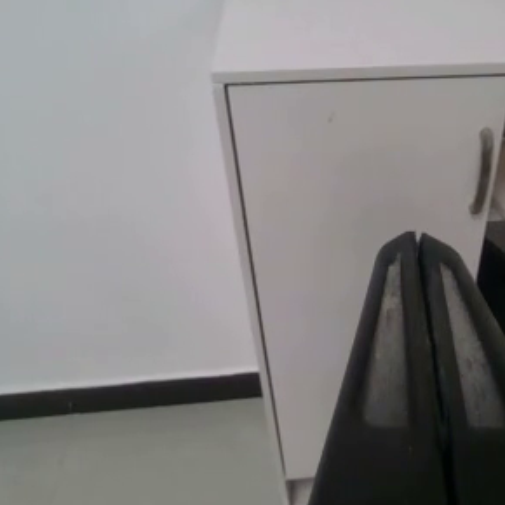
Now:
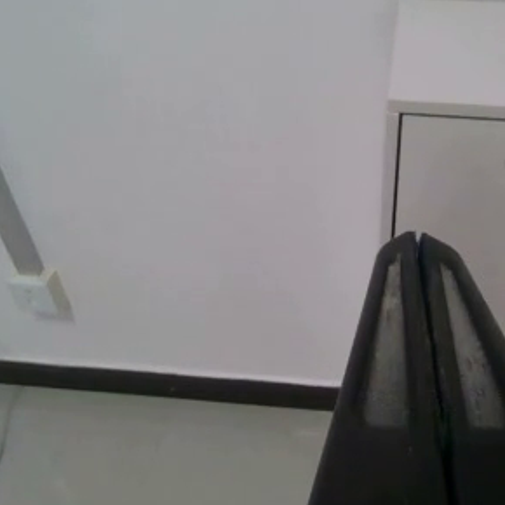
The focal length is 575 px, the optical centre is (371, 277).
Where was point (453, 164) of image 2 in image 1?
[280, 126]
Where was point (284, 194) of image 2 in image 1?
[149, 188]
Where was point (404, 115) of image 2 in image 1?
[229, 86]
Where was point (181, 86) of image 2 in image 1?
[23, 89]
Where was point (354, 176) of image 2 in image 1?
[215, 162]
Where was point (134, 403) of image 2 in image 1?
[30, 426]
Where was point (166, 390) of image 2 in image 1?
[62, 408]
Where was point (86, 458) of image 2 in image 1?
out of view
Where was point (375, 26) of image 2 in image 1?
[209, 14]
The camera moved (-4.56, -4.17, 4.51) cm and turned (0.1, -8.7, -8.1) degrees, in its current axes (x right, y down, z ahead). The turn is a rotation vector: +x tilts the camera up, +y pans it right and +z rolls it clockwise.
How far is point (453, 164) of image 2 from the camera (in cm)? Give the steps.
Same point in image 1: (280, 126)
Lens distortion: small
With the camera's turn undone = (280, 126) rotated by (-0.1, 8.7, 8.1) degrees = (390, 123)
Shift in x = 390 - 453 = -63 px
Pixels from centre = 390 - 371 = 19 px
Depth = (focal length × move right - pixels from centre × move ahead) / shift = (575 × (-4.56) - 19 × 4.51) / (-63) = (-2622 - 85.69) / (-63) = -2707.69 / (-63) = 43.0 cm
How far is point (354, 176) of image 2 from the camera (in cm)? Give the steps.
Same point in image 1: (215, 162)
Lens distortion: small
With the camera's turn undone = (215, 162) rotated by (-0.1, 8.7, 8.1) degrees = (322, 152)
Shift in x = 322 - 354 = -32 px
Pixels from centre = 322 - 371 = -49 px
Depth = (focal length × move right - pixels from centre × move ahead) / shift = (575 × (-4.56) - (-49) × 4.51) / (-32) = (-2622 - (-220.99)) / (-32) = -2401.01 / (-32) = 75.0 cm
